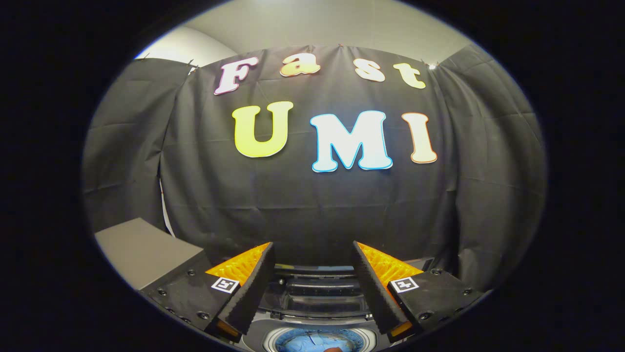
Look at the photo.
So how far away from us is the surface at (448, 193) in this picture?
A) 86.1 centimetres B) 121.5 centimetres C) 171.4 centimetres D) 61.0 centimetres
D
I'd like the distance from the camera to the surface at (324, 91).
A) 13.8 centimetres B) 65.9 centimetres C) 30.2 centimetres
B
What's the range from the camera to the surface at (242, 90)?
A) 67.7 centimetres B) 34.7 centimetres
A
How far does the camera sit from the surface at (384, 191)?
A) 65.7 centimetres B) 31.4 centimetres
A
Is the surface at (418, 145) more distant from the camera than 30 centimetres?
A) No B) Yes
B
